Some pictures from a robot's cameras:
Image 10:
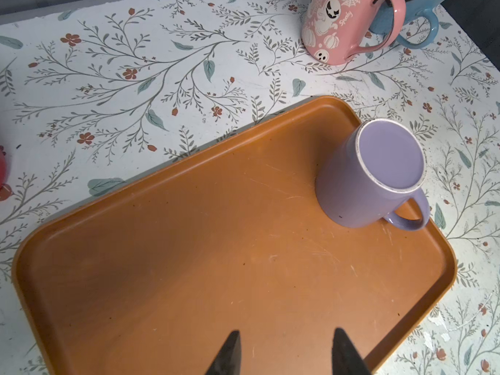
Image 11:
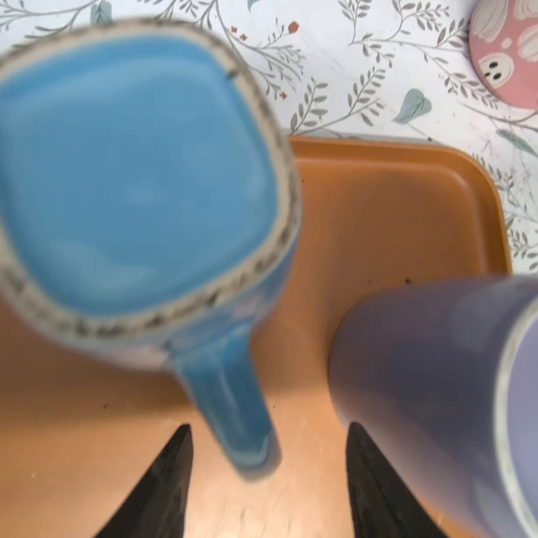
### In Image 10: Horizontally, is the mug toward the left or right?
Right.

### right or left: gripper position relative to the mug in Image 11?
Right.

